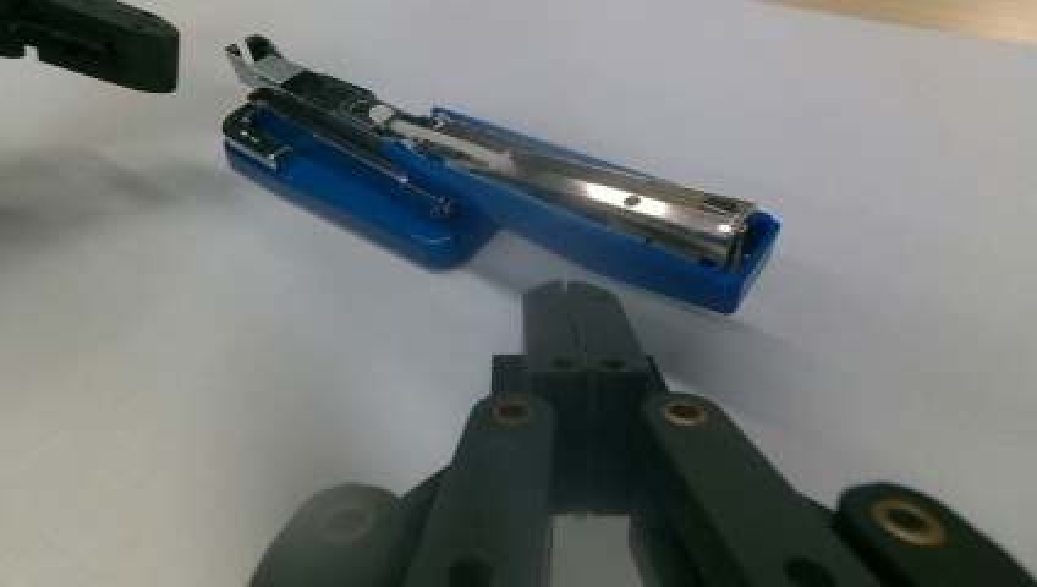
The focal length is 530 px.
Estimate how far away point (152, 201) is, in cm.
21.6
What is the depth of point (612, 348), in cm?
7.8
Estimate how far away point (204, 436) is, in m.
0.143
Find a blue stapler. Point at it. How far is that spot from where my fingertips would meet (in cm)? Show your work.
Where the fingertips would meet: pixel (559, 323), depth ≈ 11.2 cm
Blue stapler: pixel (436, 177), depth ≈ 16.0 cm
Forward = object depth - fingertip depth = 16.0 - 11.2 = 4.8 cm
Right of the fingertips ≈ -3.3 cm
Down from the fingertips ≈ -4.1 cm
Total distance = √(forward² + right² + down²) = √(4.8² + (-3.3)² + (-4.1)²) = 7.1 cm
